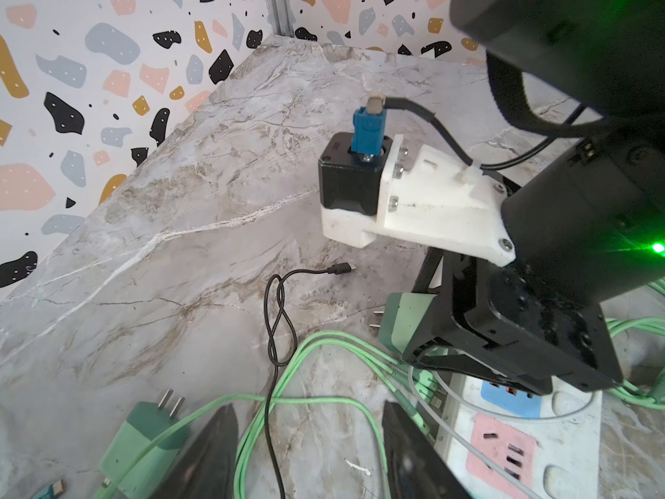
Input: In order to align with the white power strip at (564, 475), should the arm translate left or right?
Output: Right.
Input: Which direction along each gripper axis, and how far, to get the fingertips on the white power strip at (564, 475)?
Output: Right: 14.4 cm, down: 8.6 cm and forward: 2.7 cm.
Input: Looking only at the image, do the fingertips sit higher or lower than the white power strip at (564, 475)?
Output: Higher.
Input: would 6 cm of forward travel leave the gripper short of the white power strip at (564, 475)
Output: no
